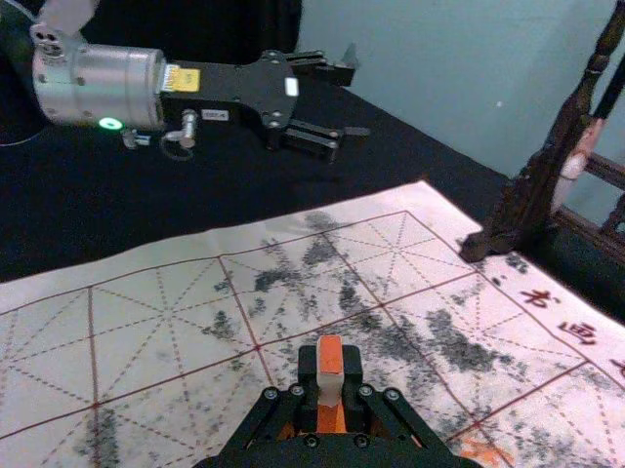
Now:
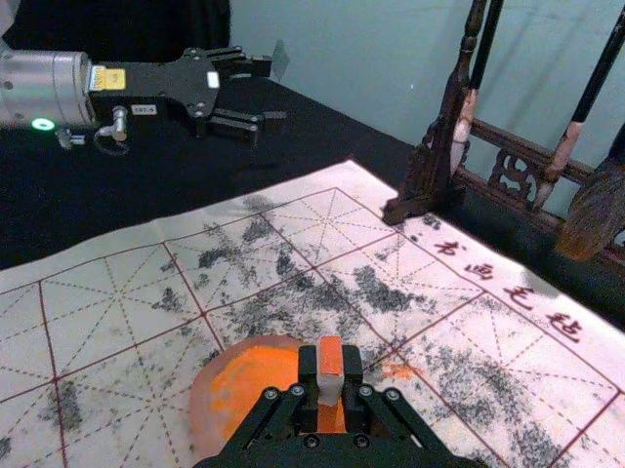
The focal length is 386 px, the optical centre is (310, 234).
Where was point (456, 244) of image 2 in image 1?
[547, 294]
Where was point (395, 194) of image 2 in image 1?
[476, 227]
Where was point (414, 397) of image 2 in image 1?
out of view
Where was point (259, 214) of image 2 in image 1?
[321, 234]
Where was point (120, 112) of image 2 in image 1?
[190, 116]
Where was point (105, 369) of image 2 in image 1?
[149, 400]
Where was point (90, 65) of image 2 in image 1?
[164, 64]
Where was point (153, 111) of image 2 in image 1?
[225, 117]
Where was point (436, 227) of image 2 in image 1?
[522, 270]
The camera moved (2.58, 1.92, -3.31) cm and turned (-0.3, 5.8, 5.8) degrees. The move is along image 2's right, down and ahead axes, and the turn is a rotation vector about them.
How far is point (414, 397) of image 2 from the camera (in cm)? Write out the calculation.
Match in image 1: out of view, so can't triangulate
Depth ≈ 23.5 cm
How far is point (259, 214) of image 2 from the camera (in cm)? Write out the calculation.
Match in image 1: (321, 234)
Lens distortion: small
Without the rotation = (321, 234) rotated by (0.3, -5.8, -5.8) degrees = (282, 233)
Disparity in x = 282 - 259 = 23 px
Pixels from centre = 282 - 310 = -28 px
Depth = (focal length × move right - pixels from centre × move ahead) / disparity = (386 × 2.58 - (-28) × (-3.31)) / 23 = (995.88 - 92.68) / 23 = 903.2 / 23 = 39.3 cm
